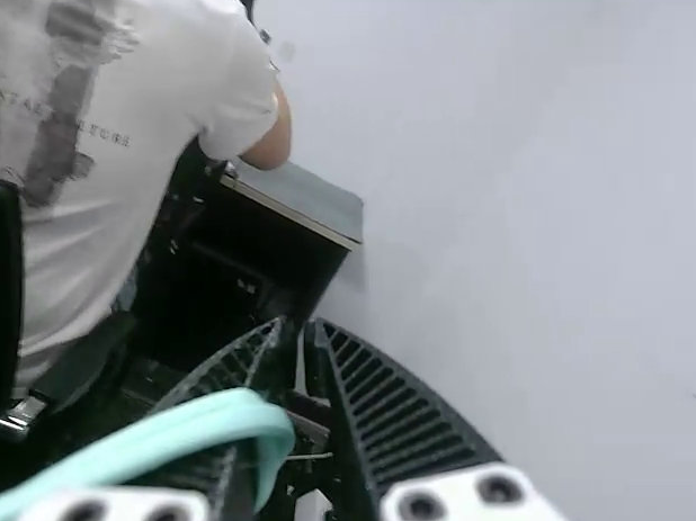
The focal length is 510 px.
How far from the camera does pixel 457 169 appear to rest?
1.393 metres

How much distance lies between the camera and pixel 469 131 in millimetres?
1368

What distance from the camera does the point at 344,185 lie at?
1444mm

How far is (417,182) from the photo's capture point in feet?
4.631

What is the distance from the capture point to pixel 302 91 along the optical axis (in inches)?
53.65

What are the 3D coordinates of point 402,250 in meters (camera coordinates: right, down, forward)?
(0.153, -0.028, 1.428)

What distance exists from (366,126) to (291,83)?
0.754 ft

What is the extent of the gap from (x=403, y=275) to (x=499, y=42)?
0.650 metres

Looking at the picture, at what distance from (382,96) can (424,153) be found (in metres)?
0.190

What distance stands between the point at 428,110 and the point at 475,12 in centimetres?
26.0

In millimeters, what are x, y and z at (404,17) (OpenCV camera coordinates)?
(144, -615, 1293)

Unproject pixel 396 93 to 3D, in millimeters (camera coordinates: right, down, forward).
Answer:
(130, -442, 1355)

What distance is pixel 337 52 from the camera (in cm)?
132.6

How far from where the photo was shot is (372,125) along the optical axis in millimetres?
1384

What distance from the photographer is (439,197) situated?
1405 mm

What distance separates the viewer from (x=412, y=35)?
4.283 ft
